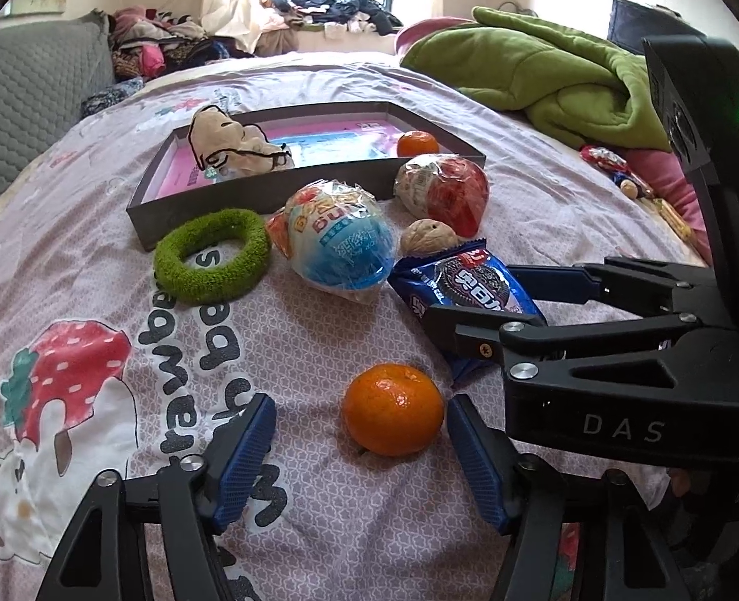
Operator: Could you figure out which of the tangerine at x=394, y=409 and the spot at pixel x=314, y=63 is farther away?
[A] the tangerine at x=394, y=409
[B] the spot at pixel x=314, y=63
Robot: B
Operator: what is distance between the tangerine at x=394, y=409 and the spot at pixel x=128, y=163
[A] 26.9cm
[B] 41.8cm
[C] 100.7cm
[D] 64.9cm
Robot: B
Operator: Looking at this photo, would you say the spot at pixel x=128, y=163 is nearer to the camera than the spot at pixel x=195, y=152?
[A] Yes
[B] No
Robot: B
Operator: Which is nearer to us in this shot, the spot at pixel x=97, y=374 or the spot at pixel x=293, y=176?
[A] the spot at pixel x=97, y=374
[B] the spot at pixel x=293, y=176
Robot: A
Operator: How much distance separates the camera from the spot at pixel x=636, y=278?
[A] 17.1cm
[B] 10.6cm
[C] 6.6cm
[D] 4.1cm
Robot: B
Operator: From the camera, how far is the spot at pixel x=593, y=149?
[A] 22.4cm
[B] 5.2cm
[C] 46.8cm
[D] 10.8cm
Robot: C
